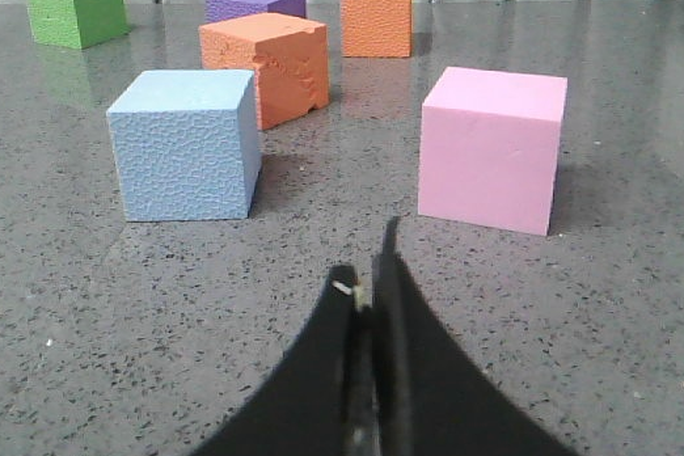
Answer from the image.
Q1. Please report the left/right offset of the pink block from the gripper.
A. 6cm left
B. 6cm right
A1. B

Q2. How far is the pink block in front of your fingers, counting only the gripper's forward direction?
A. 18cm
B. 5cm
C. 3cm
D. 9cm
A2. A

